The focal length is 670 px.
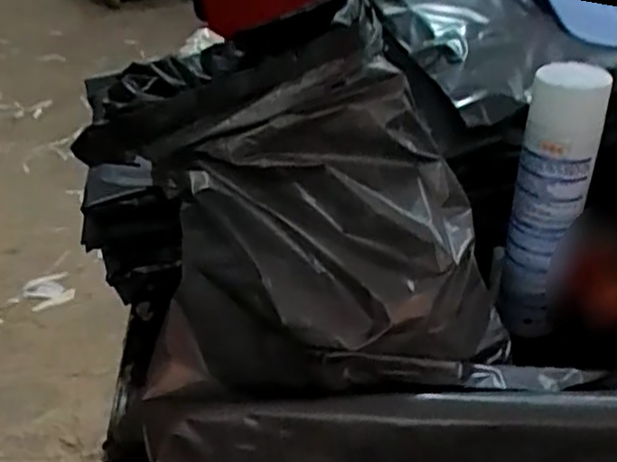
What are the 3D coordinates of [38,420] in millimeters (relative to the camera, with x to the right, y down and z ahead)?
(-669, 469, 1666)

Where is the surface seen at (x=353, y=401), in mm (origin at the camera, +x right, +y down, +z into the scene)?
(31, 118, 462)

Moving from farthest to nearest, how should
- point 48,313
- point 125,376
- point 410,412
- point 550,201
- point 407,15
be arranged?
point 48,313
point 407,15
point 125,376
point 550,201
point 410,412

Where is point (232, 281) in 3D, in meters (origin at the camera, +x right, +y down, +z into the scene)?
(-0.055, 0.037, 0.486)

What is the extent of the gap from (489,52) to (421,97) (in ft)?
0.33

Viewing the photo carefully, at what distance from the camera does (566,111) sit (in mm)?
585

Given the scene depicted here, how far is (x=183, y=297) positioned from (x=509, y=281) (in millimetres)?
353

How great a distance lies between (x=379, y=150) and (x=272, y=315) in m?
0.15

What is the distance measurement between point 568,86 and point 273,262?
1.003ft

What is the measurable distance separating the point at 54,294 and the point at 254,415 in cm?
172.7

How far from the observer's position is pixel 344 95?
0.48m

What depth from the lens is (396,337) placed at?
475mm

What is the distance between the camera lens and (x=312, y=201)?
49.0 centimetres

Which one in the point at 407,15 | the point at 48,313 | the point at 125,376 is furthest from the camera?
the point at 48,313

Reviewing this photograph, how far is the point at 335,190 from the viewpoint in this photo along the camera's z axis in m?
0.48

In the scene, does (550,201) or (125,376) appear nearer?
(550,201)

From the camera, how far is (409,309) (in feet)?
1.55

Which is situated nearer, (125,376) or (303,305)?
(303,305)

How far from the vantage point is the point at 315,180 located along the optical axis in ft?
1.57

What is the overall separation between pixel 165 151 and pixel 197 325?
0.430 ft

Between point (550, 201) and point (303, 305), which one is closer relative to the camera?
point (303, 305)

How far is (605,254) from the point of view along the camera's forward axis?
28.59 inches

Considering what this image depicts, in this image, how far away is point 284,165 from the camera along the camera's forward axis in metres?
0.48
